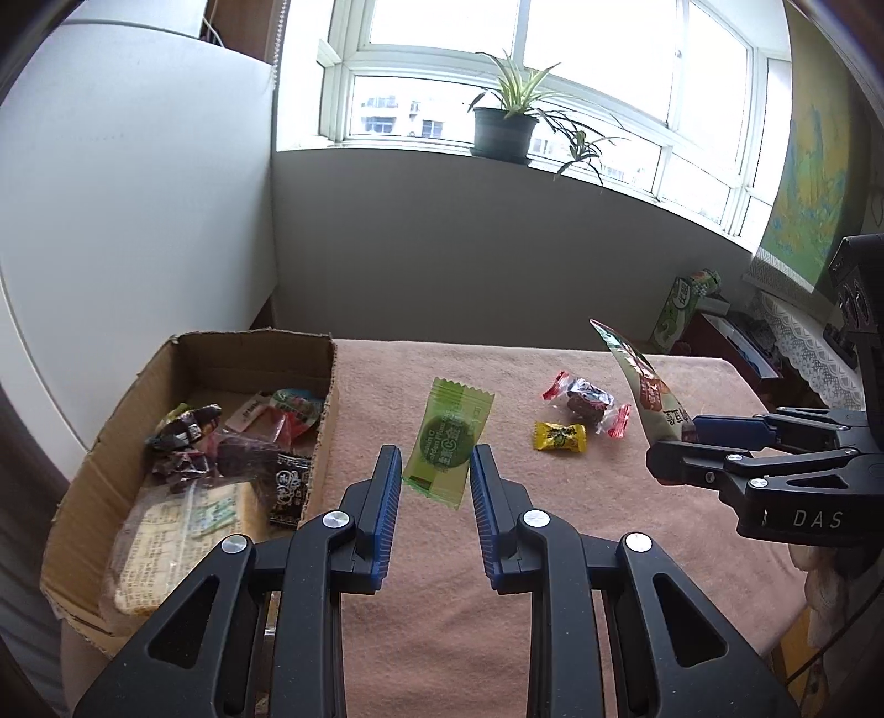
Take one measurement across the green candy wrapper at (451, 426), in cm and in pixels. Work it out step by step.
Actual size: about 4.5 cm
Edge pixels: (429, 496), (465, 385)
Size in pixels = sqrt((465 - 429)^2 + (496 - 385)^2) = 117 px
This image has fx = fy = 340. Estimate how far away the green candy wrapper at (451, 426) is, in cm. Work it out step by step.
Depth = focal length * actual size / size in pixels = 340 * 4.5 / 117 = 13.1 cm
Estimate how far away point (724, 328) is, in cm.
71.7
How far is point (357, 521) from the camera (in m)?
0.08
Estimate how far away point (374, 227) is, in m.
0.69
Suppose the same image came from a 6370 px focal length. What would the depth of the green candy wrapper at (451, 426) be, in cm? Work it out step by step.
Depth = focal length * actual size / size in pixels = 6370 * 4.5 / 117 = 245.0 cm
